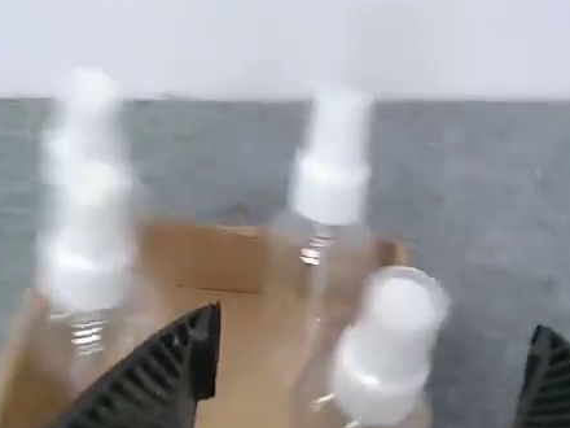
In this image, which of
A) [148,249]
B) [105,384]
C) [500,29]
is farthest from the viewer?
[500,29]

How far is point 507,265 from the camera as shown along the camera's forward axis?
400 mm

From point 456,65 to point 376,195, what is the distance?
0.551ft

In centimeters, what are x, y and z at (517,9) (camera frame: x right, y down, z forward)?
(19.5, -17.1, 48.8)

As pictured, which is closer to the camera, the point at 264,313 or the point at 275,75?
the point at 264,313

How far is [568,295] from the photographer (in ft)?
1.262

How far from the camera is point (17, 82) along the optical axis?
0.521 m

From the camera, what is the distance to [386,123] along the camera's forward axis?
1.610ft

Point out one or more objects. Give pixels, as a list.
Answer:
- capped bottle [382, 367]

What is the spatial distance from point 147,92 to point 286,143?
0.143 meters

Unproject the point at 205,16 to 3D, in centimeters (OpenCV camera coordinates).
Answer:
(-6.7, -16.5, 48.8)

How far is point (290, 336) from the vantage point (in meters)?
0.353

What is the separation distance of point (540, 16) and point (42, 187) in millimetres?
429

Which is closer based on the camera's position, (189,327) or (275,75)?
(189,327)

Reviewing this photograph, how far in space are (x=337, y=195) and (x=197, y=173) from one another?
223 mm

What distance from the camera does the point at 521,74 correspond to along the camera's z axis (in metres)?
0.529

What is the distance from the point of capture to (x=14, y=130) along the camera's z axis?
19.27 inches

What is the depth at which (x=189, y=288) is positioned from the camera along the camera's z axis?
371 millimetres
